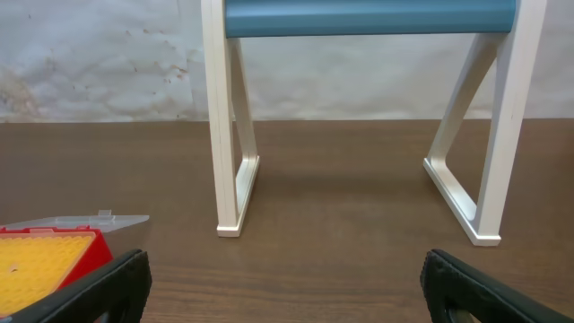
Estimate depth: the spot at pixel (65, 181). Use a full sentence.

Seen from the camera, the spot at pixel (65, 181) lies at a depth of 45.1 centimeters.

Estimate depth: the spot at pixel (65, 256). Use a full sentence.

Seen from the camera, the spot at pixel (65, 256) lies at a depth of 25.0 centimeters.

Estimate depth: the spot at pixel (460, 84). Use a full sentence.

Seen from the camera, the spot at pixel (460, 84) lies at a depth of 35.5 centimeters.

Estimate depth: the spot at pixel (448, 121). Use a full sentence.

Seen from the camera, the spot at pixel (448, 121) lies at a depth of 39.4 centimeters.

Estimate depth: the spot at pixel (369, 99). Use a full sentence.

Seen from the camera, the spot at pixel (369, 99) lies at a depth of 59.9 centimeters.

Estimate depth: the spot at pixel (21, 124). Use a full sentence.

Seen from the camera, the spot at pixel (21, 124) lies at a depth of 65.7 centimeters.

